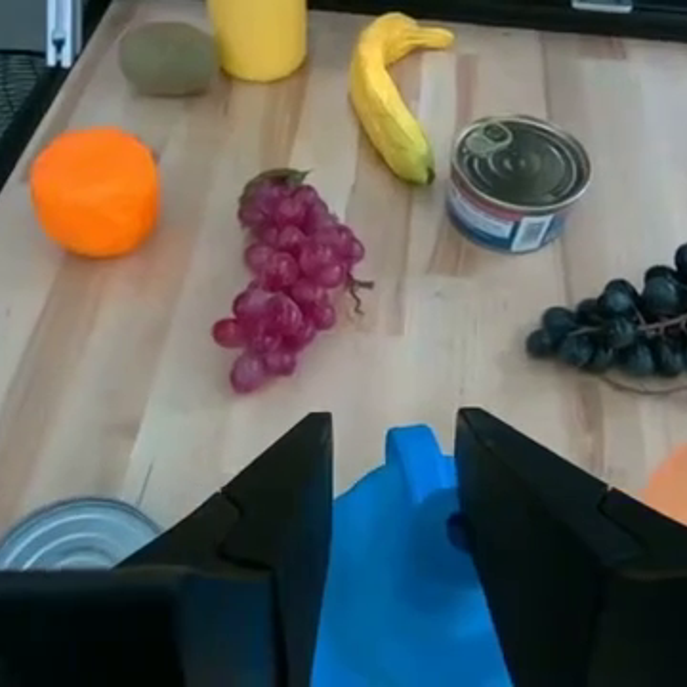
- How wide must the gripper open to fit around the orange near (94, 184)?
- 6.7 cm.
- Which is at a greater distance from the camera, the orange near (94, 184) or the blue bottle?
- The orange.
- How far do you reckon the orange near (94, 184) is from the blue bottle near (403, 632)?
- 30.8 cm.
